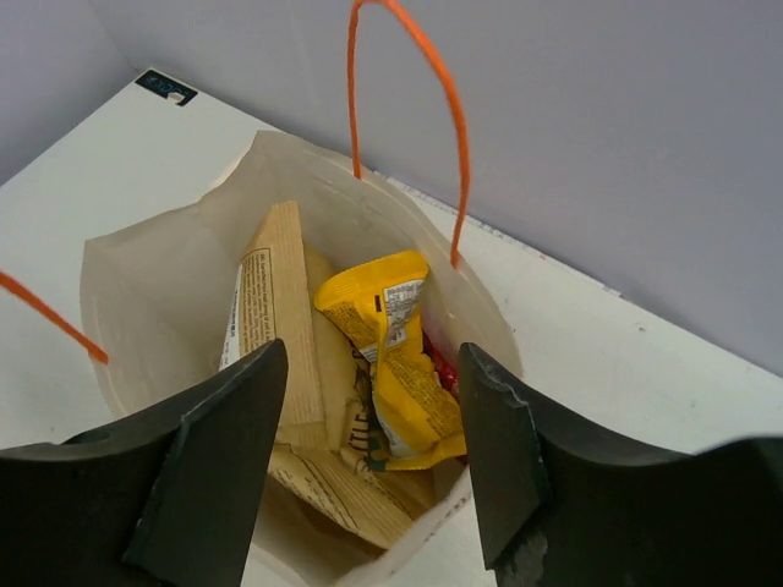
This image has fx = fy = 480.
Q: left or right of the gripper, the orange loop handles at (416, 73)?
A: From the hand's current position, the orange loop handles at (416, 73) is to the right.
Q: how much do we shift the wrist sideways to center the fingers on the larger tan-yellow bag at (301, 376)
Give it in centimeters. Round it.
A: Relative to the jaws, the side-to-side position of the larger tan-yellow bag at (301, 376) is 4 cm to the left.
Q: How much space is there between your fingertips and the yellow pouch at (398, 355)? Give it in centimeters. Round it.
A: Right now, the yellow pouch at (398, 355) is 11 cm from the gripper tips.
